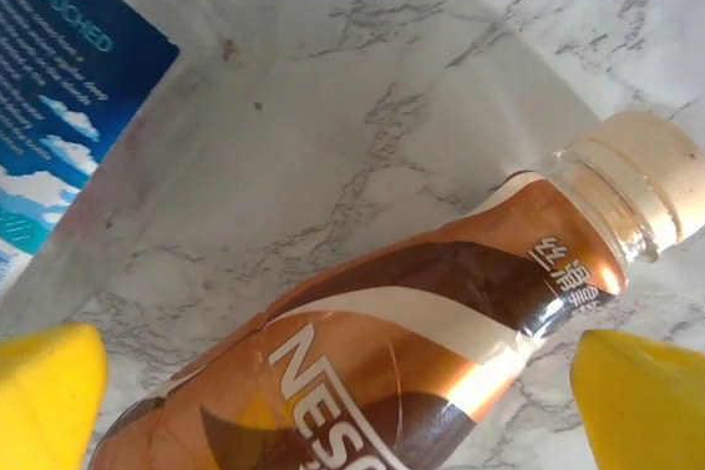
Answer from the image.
(1) Sweeping a sheet leftward across the whole view, which ends up covered first: the copper-brown bottle seen at <339, 398> or the blue-capped bottle seen at <120, 21>?
Solution: the copper-brown bottle
(2) To extend this photo's scene beyond the blue-capped bottle seen at <120, 21>, continuing away from the gripper, should I add canvas on the left or right edge?
Solution: left
